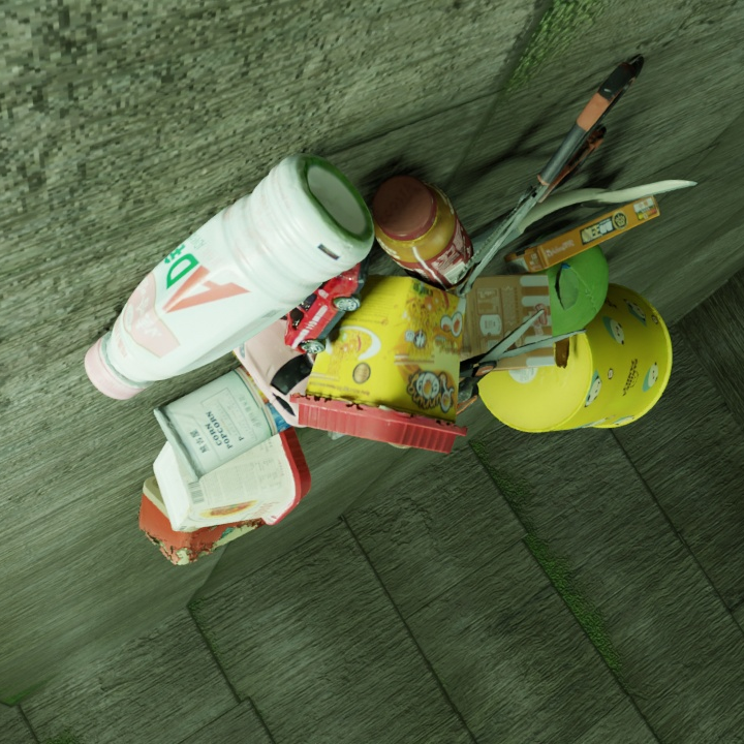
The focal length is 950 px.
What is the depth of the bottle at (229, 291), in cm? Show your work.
Endpoints: (98, 389), (353, 185)
Actual span ≈ 18.9 cm
Apparent span = sqrt((353 - 98)^2 + (389 - 185)^2) = 327 px
Depth = focal length * actual span / apparent span = 950 * 18.9 / 327 = 54.9 cm
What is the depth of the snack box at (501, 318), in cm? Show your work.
Endpoints: (507, 275), (507, 370)
Actual span ≈ 9.6 cm
Apparent span = 370 - 275 = 95 px
Depth = focal length * actual span / apparent span = 950 * 9.6 / 95 = 96.0 cm
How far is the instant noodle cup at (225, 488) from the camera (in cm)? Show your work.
Endpoints: (156, 487), (308, 471)
Actual span ≈ 15.6 cm
Apparent span = sqrt((308 - 156)^2 + (487 - 471)^2) = 153 px
Depth = focal length * actual span / apparent span = 950 * 15.6 / 153 = 96.9 cm
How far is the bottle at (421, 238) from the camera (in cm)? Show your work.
Endpoints: (374, 192), (468, 267)
Actual span ≈ 8.7 cm
Apparent span = sqrt((468 - 374)^2 + (267 - 192)^2) = 120 px
Depth = focal length * actual span / apparent span = 950 * 8.7 / 120 = 68.9 cm
